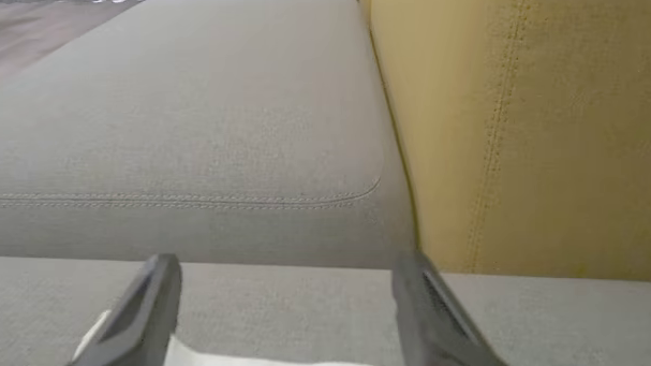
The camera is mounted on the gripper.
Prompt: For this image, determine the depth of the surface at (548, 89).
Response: That's 35.4 centimeters.

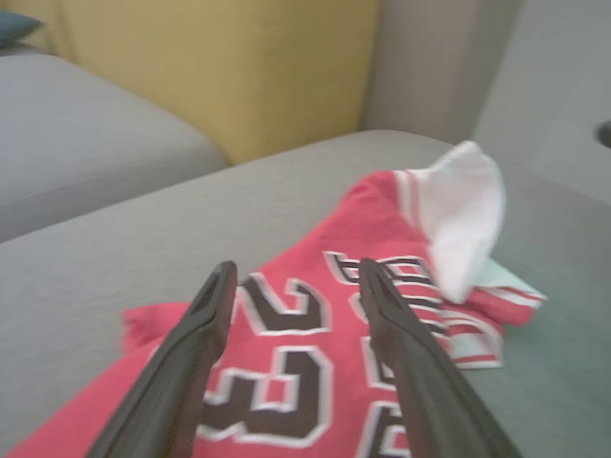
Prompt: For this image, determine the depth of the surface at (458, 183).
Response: That's 22.9 centimeters.

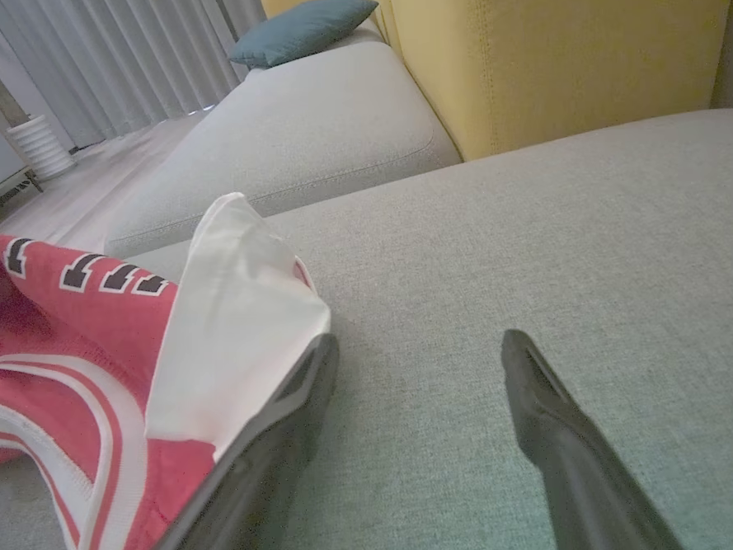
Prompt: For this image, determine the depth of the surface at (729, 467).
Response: That's 11.9 centimeters.

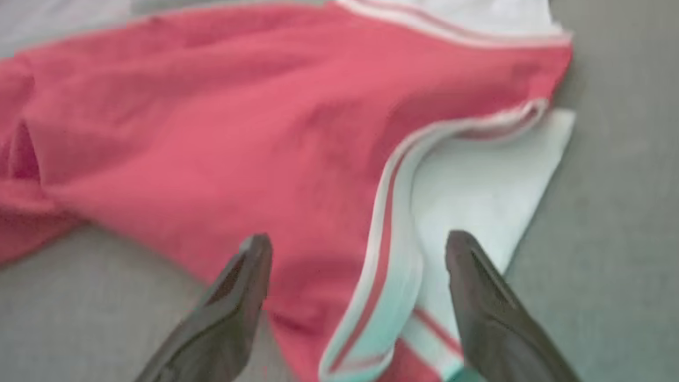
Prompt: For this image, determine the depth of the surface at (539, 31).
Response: That's 24.8 centimeters.

